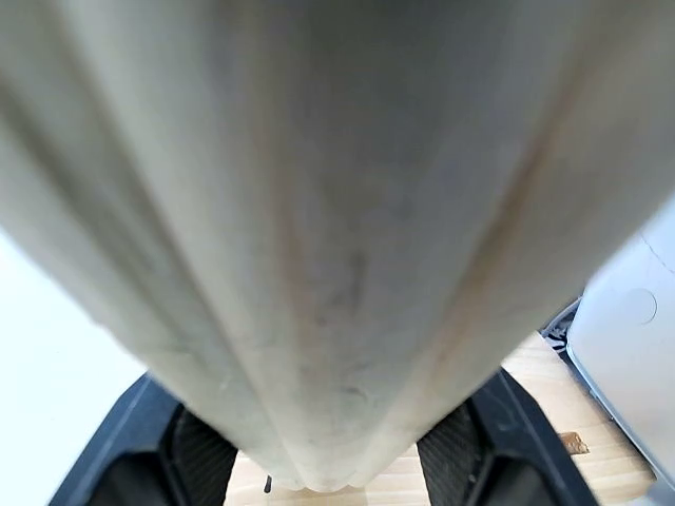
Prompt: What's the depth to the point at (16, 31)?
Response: The depth is 76 mm.

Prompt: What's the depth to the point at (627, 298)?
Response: The depth is 172 mm.

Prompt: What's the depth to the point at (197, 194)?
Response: The depth is 51 mm.

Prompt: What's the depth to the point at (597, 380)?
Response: The depth is 190 mm.

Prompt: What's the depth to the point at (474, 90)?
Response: The depth is 42 mm.

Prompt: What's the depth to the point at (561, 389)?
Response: The depth is 196 mm.

